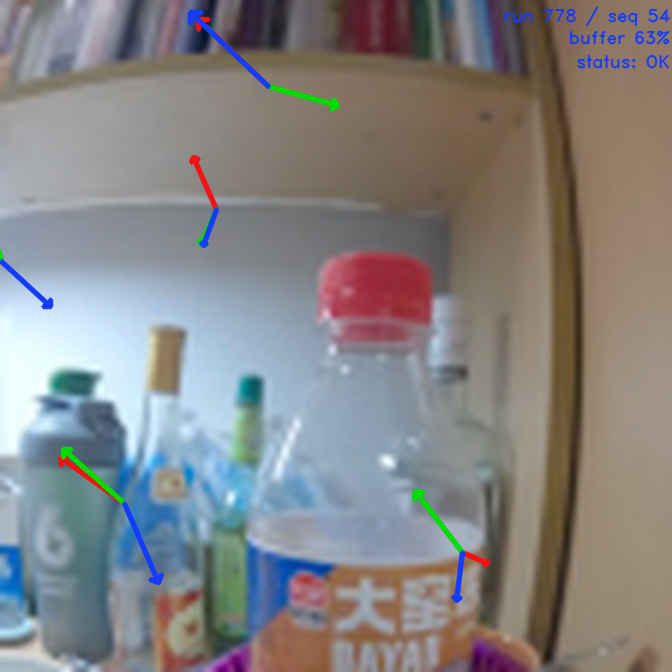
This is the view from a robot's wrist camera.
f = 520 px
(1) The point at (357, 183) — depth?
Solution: Along the camera's viewing axis, the point at (357, 183) is 21.5 inches out.
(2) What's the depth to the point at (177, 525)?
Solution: The distance between the lens and the point at (177, 525) is 14.5 inches.
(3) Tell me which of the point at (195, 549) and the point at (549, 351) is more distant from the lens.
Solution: In this photo, of the point at (195, 549) and the point at (549, 351), the more distant one is the point at (195, 549).
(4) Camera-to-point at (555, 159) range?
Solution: The distance between the lens and the point at (555, 159) is 12.8 inches.
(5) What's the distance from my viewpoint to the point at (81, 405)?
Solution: The z-distance from the camera to the point at (81, 405) is 15.3 inches.
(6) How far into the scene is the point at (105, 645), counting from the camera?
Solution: The range from the camera to the point at (105, 645) is 14.0 inches.
